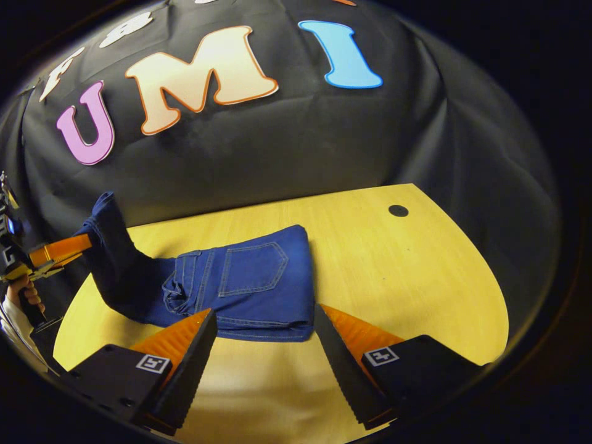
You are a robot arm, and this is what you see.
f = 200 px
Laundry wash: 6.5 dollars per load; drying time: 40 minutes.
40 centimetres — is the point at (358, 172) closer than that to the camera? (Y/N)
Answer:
N
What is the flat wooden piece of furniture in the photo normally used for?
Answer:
It is normally used as a surface for putting things on or working at.
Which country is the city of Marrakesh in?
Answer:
Marrakesh is in Morocco.
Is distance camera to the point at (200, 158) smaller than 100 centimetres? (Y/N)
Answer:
Y
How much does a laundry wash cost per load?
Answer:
6.5 dollars per load
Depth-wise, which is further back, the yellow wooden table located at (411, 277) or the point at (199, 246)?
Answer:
the point at (199, 246)
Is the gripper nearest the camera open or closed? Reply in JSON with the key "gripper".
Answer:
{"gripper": "open"}
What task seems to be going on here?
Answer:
A pair of jeans seems to be being folded with grippers.
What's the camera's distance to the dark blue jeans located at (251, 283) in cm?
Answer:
about 30.8 centimetres
